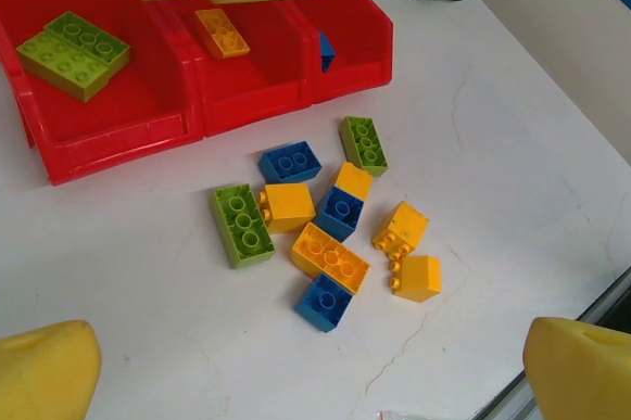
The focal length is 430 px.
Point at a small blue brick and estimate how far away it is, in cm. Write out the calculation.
Position in the image: (323, 305)
Opposite edges: (310, 323), (339, 286)
Apparent size = √((339 - 310)² + (323 - 286)²) = 47 px
True size ≈ 3.6 cm
Distance = focal length × true size / apparent size = 430 × 3.6 / 47 = 32.9 cm
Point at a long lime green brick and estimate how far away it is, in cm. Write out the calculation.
Position in the image: (239, 218)
Opposite edges: (228, 187), (254, 262)
Apparent size = √((254 - 228)² + (262 - 187)²) = 79 px
True size ≈ 6.6 cm
Distance = focal length × true size / apparent size = 430 × 6.6 / 79 = 35.9 cm
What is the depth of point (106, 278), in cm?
30.0
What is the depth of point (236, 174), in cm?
38.5
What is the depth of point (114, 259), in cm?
30.9
